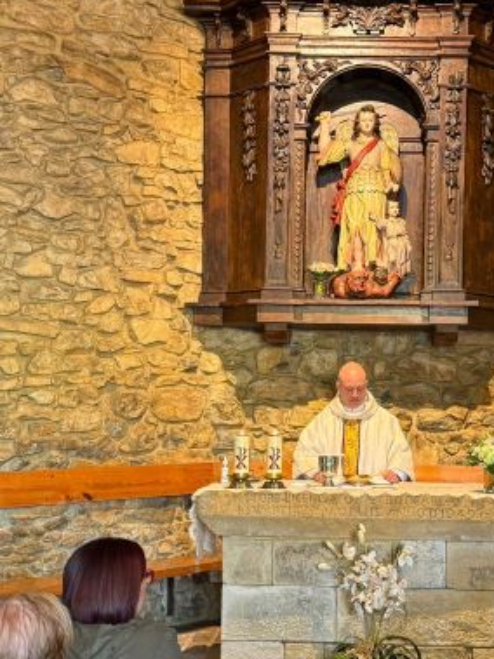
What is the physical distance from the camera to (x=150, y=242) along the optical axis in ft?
25.7

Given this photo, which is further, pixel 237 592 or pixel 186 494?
pixel 186 494

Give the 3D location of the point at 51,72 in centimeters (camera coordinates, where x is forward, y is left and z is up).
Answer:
(739, 138, 183)

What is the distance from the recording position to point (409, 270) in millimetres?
7573

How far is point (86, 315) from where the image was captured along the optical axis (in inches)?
296

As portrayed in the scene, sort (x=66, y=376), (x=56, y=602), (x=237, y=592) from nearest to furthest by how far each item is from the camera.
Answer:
(x=56, y=602)
(x=237, y=592)
(x=66, y=376)

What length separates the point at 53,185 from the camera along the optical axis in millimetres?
7383

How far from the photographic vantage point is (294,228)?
7.55 m

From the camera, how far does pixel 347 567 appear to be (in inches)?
200

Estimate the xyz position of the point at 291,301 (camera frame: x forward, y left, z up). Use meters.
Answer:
(7.45, -0.33, 0.20)

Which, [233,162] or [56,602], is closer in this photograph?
[56,602]

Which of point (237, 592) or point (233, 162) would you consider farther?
point (233, 162)

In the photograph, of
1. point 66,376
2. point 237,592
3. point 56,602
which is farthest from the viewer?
point 66,376

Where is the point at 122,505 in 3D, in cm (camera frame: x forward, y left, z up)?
(753, 92, -132)

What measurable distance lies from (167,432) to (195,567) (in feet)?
3.75

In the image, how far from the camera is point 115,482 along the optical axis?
743 centimetres

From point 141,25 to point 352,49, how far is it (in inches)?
64.0

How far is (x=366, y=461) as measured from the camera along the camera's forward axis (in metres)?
6.33

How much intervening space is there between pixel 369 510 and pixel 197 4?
14.8 ft

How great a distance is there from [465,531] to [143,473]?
313 cm

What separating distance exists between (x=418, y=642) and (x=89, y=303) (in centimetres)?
367

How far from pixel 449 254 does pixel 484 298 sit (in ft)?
1.40

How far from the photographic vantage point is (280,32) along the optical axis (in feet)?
24.9
